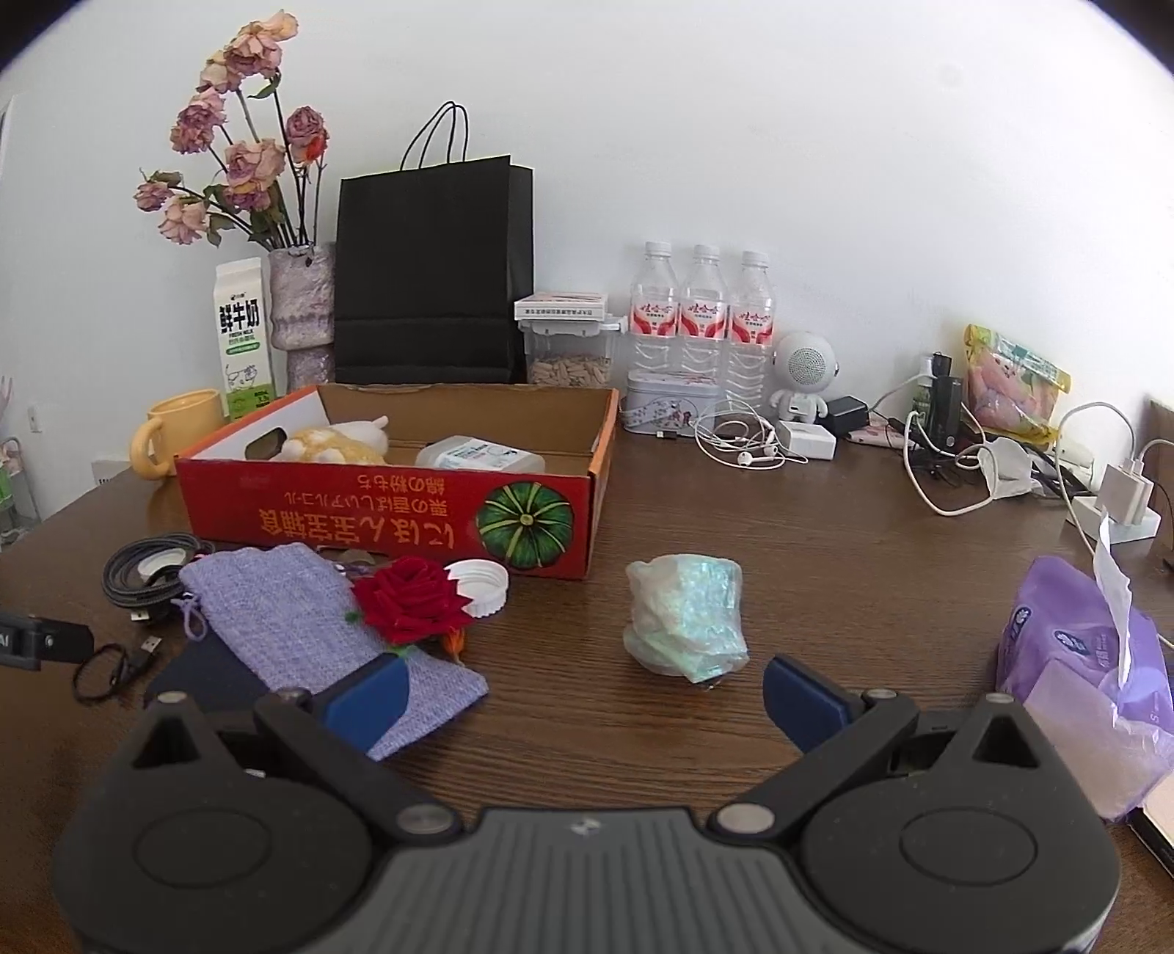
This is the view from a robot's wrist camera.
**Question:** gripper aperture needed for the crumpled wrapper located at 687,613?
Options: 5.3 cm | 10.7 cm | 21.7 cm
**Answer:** 5.3 cm

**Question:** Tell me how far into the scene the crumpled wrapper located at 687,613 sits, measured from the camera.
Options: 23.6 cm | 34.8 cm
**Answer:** 23.6 cm

